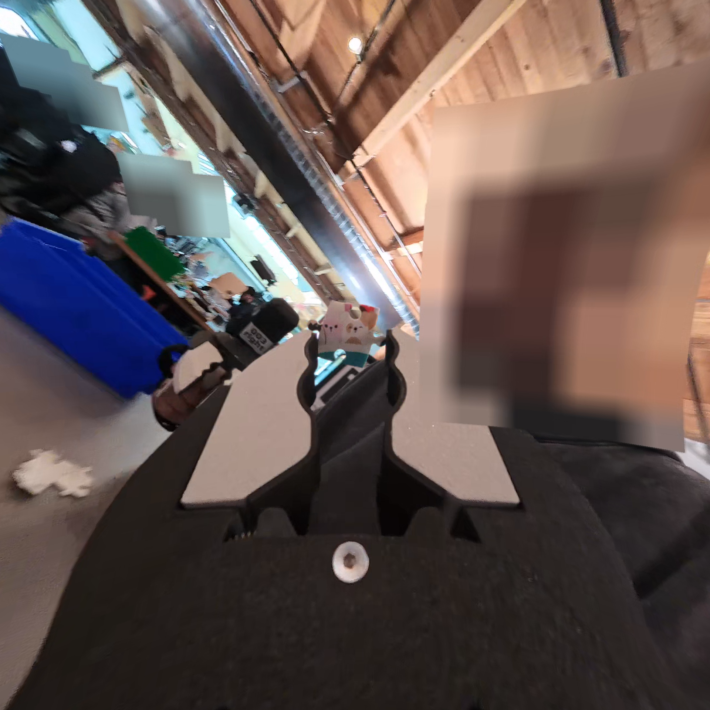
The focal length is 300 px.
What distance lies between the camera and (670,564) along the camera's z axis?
250mm

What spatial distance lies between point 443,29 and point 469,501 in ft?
11.021

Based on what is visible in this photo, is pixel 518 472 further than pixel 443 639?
Yes

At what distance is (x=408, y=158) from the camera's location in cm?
331.5

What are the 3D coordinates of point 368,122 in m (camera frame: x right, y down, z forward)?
(0.154, -2.646, 3.397)

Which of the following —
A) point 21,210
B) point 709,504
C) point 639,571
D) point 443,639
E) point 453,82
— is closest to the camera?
point 443,639

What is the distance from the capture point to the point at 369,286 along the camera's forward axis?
471.4 centimetres

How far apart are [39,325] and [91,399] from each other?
0.475 feet

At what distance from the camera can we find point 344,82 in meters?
3.269

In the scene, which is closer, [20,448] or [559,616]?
[559,616]

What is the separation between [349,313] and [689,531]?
1.206 feet

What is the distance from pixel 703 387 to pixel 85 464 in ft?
14.255

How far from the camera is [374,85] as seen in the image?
301.8 cm

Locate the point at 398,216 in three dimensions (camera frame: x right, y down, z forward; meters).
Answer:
(0.608, -1.931, 4.165)

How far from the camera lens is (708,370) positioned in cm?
268.9

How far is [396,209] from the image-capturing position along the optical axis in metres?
4.073

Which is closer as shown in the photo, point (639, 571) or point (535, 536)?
point (535, 536)

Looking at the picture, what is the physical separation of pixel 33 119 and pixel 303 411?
12.006ft

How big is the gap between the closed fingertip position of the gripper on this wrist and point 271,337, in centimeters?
26.3

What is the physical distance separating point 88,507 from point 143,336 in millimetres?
277

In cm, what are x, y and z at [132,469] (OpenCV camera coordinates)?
(-28.6, 14.6, 38.2)

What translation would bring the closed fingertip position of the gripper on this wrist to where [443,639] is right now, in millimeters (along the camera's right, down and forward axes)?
(13, 49, -102)

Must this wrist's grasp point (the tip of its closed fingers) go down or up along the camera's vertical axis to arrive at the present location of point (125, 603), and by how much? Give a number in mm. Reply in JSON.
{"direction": "down", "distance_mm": 49}

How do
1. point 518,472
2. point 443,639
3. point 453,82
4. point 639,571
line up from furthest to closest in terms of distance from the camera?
point 453,82, point 639,571, point 518,472, point 443,639

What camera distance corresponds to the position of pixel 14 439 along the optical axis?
11.17 inches

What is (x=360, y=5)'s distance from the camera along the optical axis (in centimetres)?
257.9

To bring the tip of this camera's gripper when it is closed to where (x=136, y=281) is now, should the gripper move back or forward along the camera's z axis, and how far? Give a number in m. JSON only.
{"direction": "forward", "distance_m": 1.655}
